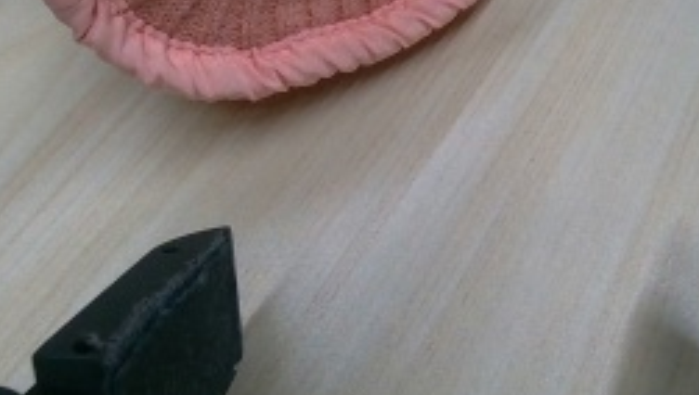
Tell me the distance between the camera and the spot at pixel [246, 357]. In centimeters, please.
Approximately 10.5 centimetres.
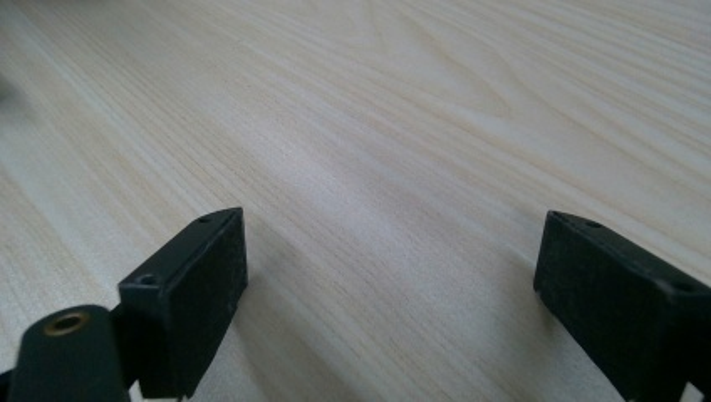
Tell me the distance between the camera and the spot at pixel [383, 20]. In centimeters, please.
Approximately 15.8 centimetres.
